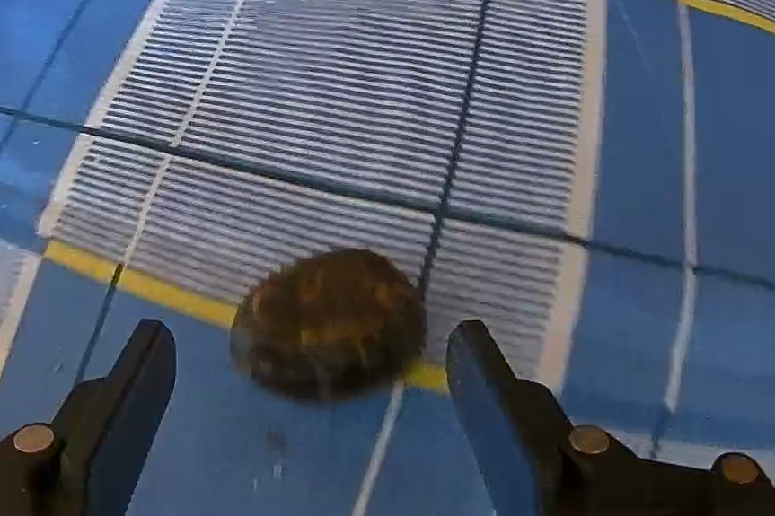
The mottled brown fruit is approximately 5 centimeters in width.
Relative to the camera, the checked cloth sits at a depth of 14 centimeters.
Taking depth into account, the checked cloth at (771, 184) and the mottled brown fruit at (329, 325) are 15 centimeters apart.
